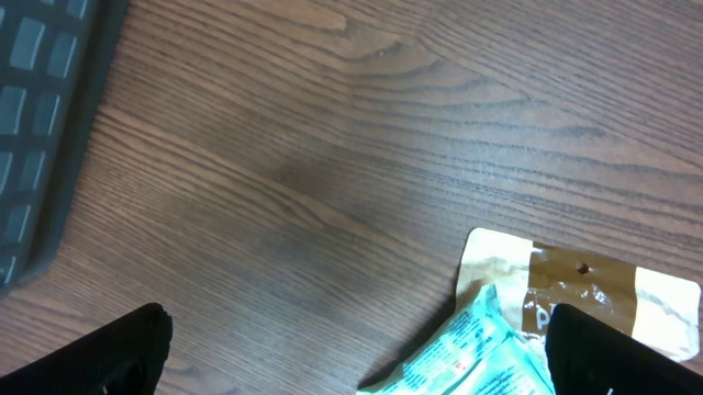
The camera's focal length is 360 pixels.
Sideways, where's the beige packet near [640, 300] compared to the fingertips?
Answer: 0.195 m right
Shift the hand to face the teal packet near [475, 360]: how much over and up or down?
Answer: 0.078 m right and 0.118 m down
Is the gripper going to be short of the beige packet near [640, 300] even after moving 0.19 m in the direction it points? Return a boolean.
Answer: false
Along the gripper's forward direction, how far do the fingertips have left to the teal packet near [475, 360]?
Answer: roughly 0.085 m
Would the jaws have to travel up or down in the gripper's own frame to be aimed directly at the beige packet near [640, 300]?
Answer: down
